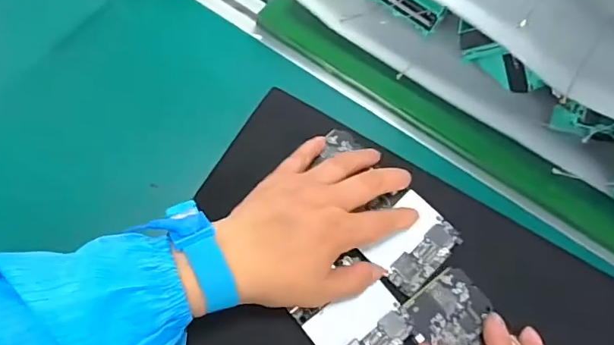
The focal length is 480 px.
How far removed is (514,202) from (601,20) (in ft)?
0.48

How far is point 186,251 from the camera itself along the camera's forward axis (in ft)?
0.92

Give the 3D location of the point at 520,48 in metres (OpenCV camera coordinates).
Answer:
(0.150, -0.088, 0.368)

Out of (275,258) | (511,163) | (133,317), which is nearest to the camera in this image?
(133,317)

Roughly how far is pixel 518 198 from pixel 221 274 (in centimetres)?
27.2

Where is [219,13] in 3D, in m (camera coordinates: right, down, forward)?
(-0.084, -0.150, 0.447)

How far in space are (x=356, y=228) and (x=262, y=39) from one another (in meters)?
0.21

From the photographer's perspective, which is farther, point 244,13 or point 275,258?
point 244,13

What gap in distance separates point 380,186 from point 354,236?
0.150 feet

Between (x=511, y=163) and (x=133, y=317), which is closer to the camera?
(x=133, y=317)

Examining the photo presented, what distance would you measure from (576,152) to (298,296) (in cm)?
26.9

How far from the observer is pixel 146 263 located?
27.3 cm

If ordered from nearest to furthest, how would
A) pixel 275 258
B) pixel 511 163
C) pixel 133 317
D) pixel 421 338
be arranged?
pixel 133 317
pixel 275 258
pixel 421 338
pixel 511 163

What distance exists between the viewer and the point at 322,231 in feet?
1.04

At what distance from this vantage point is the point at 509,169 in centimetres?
42.9

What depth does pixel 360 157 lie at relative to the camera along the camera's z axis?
37.2 centimetres

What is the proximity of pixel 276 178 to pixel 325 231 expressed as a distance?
0.06 metres

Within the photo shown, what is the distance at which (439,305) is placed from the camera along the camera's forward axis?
36.4 centimetres

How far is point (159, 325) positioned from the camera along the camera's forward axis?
0.27 meters

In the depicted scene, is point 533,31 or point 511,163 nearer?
point 533,31

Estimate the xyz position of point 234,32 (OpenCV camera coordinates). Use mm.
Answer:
(-70, -132, 447)

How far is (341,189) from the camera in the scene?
343 mm

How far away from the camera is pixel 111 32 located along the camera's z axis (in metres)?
0.45
